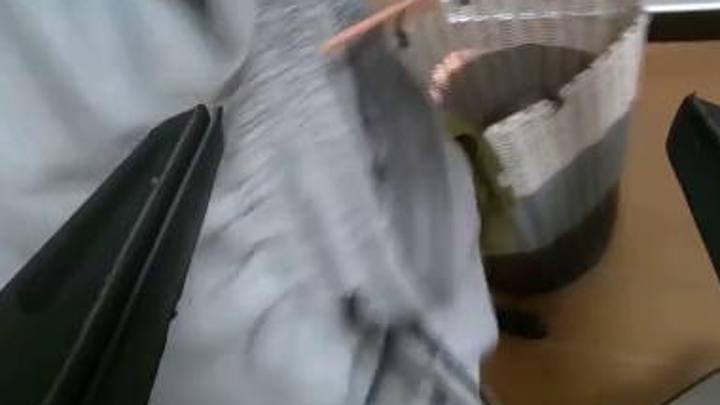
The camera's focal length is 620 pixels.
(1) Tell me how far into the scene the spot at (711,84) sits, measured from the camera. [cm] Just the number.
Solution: 130.2
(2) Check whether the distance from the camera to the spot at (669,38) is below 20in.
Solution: no
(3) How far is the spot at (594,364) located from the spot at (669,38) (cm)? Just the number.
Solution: 85.7
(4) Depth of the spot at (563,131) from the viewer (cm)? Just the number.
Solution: 87.0
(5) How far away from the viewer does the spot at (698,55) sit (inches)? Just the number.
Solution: 53.8
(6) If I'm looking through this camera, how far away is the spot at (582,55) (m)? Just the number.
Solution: 1.029
